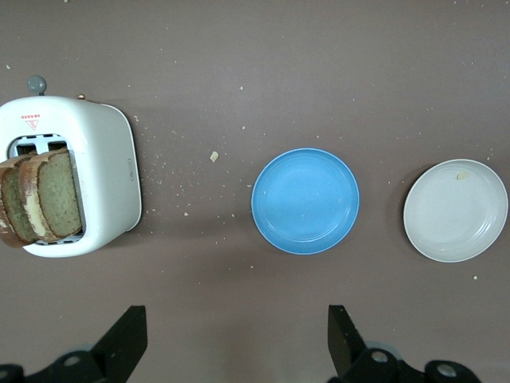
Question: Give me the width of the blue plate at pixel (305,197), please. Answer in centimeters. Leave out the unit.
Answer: 19.9

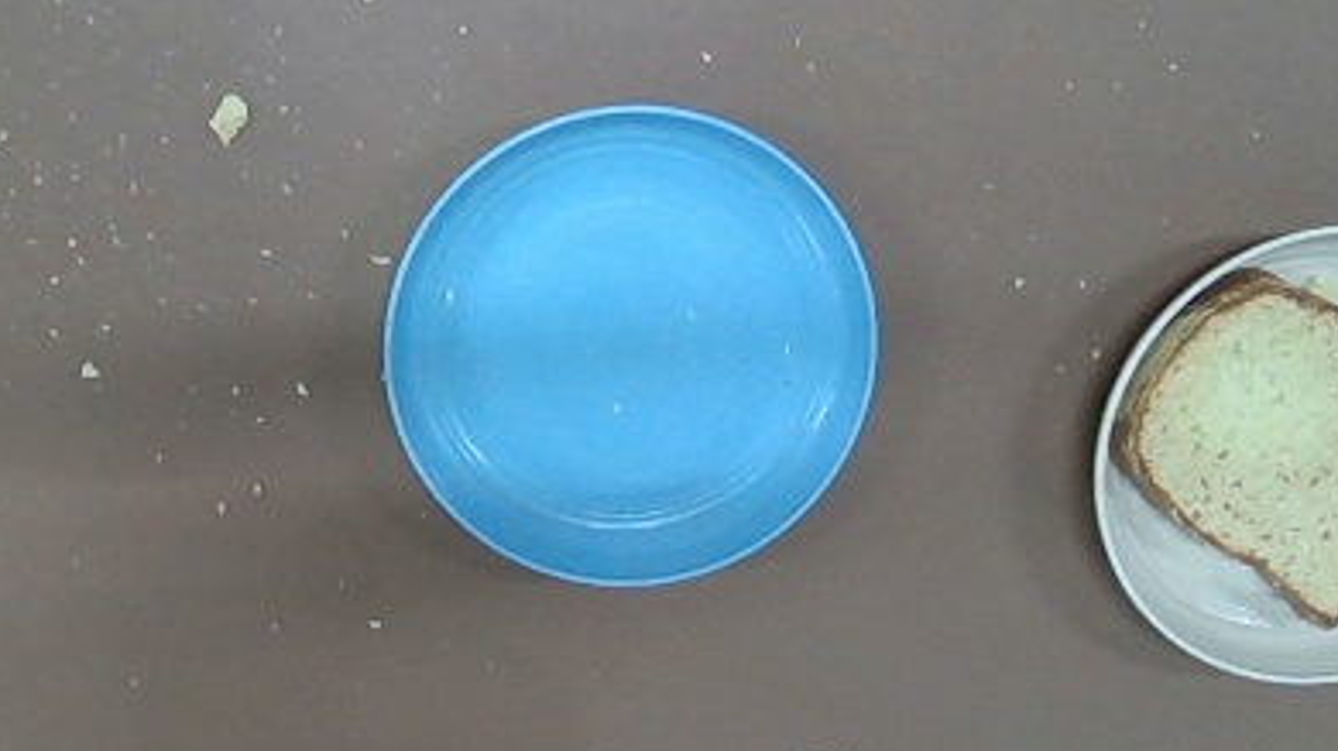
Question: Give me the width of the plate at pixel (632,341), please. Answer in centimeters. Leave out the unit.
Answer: 19.9

